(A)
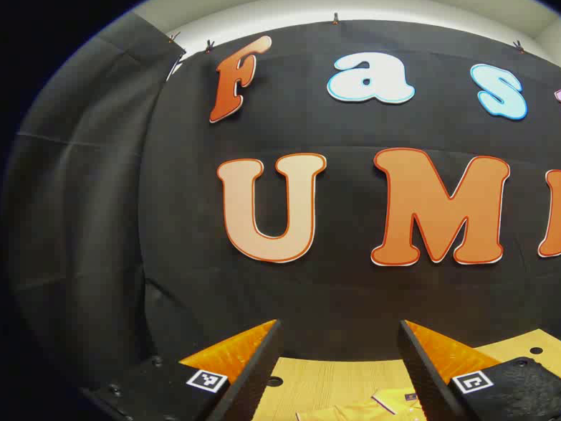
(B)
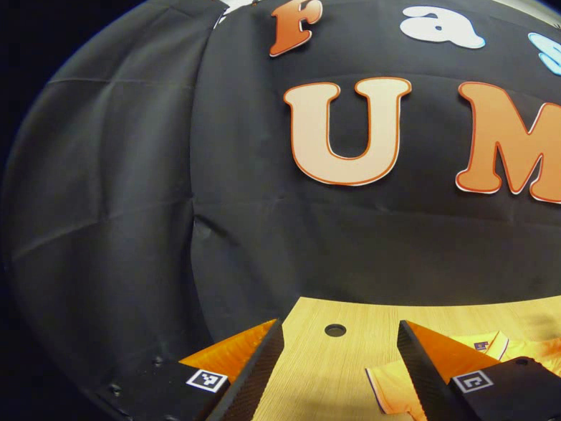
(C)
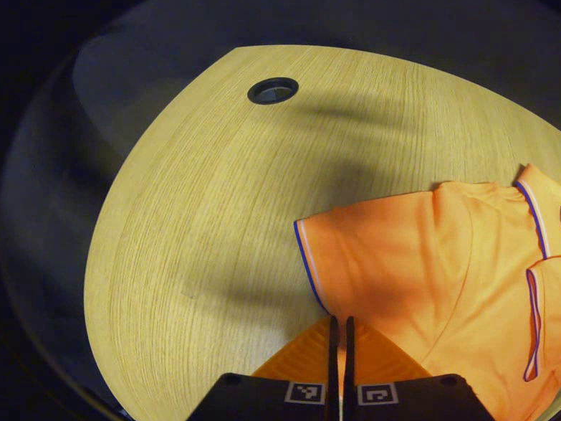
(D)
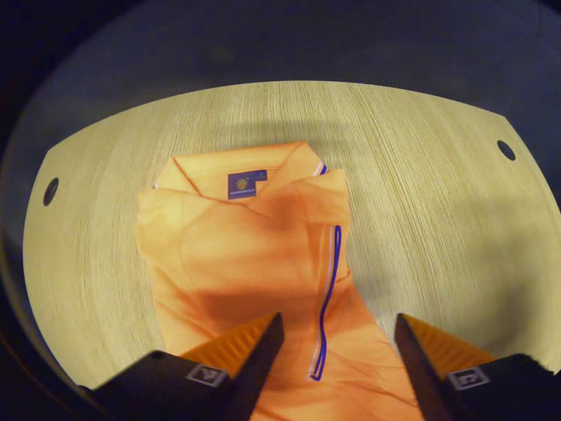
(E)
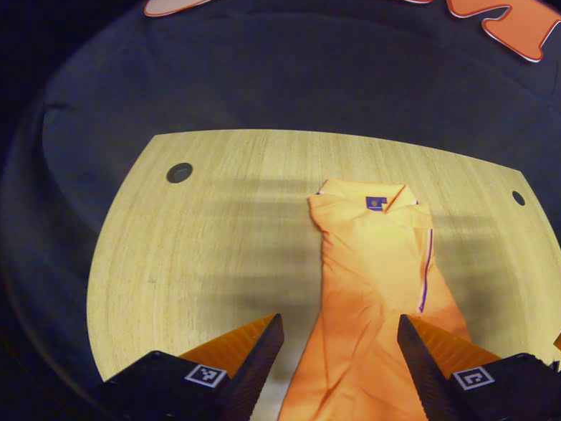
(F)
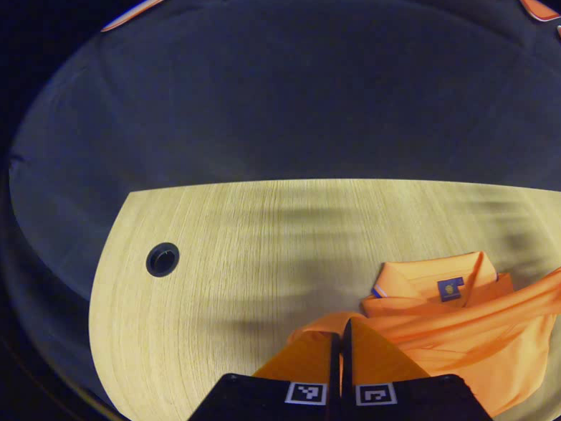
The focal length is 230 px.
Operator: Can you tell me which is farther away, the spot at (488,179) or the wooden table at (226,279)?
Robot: The spot at (488,179)
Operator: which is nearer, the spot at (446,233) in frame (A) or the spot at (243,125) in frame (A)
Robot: The spot at (446,233) in frame (A)
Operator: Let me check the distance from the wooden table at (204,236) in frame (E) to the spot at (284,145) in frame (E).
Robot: Approximately 27.6 centimetres
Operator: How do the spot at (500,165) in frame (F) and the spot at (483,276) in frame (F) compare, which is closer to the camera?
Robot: The spot at (483,276) in frame (F)
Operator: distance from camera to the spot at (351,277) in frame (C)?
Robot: Approximately 15.5 centimetres
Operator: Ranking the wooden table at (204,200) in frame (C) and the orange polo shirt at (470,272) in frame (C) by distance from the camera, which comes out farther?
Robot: The wooden table
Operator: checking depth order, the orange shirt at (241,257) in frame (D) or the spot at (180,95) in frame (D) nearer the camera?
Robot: The orange shirt at (241,257) in frame (D)
